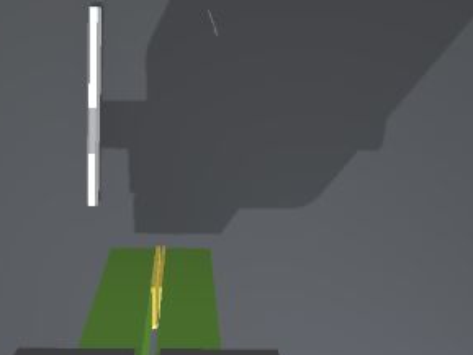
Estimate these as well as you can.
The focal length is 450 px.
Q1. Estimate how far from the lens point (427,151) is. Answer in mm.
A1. Point (427,151) sits about 154 mm away.

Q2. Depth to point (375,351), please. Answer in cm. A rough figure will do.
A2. The depth is 18 cm.

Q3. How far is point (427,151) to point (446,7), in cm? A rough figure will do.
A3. My estimate is 4 cm.

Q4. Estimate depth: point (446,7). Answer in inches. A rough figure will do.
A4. It's 6 in away.

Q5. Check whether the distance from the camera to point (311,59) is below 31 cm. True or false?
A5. True

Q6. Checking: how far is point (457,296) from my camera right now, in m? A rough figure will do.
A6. It's about 0.17 m away.

